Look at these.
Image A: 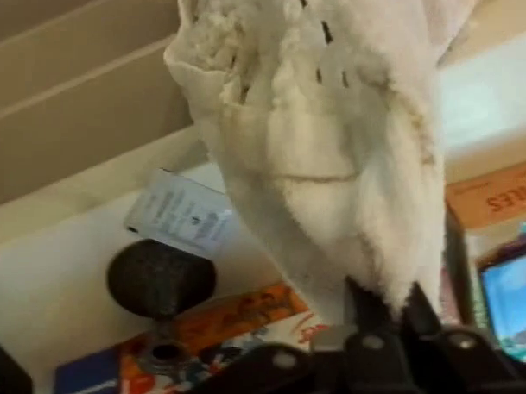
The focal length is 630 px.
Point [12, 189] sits 90.3 cm from the camera.
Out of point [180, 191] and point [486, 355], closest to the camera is point [486, 355].
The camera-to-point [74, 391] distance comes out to 57.1 cm.
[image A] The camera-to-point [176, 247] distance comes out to 53.6 cm.
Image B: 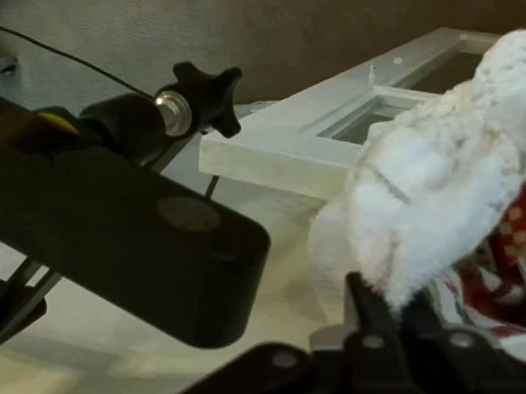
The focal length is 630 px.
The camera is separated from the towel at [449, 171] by 16.4 cm.
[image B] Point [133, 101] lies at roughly 26.1 cm from the camera.
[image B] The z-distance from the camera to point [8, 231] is 19.9 cm.
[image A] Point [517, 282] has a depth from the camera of 49.7 cm.
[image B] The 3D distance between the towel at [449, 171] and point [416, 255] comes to 2.7 cm.
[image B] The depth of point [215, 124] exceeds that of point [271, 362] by 18.8 cm.
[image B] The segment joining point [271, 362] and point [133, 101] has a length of 17.0 cm.
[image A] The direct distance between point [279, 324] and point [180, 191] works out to 14.1 cm.
